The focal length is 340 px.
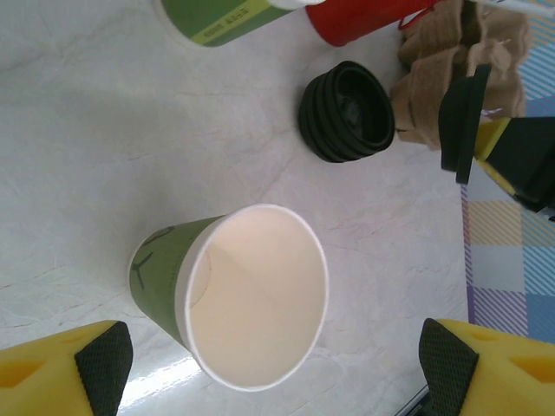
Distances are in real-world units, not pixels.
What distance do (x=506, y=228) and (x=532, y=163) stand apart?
0.48m

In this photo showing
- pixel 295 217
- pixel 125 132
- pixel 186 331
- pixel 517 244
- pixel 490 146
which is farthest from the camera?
pixel 517 244

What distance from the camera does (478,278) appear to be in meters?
0.69

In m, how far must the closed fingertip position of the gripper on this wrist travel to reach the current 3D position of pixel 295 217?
0.09

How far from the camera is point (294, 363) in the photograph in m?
0.17

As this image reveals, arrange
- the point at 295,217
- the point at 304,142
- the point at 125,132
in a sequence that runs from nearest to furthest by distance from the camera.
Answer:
1. the point at 295,217
2. the point at 125,132
3. the point at 304,142

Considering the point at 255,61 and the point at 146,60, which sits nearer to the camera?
the point at 146,60

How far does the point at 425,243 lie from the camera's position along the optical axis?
52.1 centimetres

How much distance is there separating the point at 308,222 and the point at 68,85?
0.23 m

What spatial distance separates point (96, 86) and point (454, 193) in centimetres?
59.3

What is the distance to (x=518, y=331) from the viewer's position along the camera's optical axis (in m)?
0.64

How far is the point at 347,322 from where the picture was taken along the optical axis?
38.2cm

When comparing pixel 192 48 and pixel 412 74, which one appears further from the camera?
pixel 412 74

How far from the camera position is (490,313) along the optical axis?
0.67 metres

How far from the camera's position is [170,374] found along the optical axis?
241 mm

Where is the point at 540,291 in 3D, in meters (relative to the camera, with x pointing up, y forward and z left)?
(-0.150, 0.611, -0.486)

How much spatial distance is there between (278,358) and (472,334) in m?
0.12

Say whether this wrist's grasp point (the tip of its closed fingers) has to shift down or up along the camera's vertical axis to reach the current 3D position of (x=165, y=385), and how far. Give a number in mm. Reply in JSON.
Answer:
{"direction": "down", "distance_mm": 89}

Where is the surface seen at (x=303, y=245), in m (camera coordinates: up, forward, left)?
(-0.020, 0.191, -0.018)

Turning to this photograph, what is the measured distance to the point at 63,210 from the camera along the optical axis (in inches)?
7.92

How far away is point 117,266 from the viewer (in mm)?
221

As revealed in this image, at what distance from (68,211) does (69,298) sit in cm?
5.2

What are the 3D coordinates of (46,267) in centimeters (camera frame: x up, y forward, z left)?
(-3.4, 19.4, 13.0)

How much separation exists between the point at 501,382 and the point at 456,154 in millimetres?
241

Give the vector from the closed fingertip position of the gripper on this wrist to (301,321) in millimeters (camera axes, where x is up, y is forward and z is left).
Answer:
(-28, 99, -15)

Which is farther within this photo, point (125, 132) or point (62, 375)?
point (125, 132)

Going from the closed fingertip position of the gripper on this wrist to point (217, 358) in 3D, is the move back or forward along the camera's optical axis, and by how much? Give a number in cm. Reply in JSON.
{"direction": "forward", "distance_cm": 7.1}
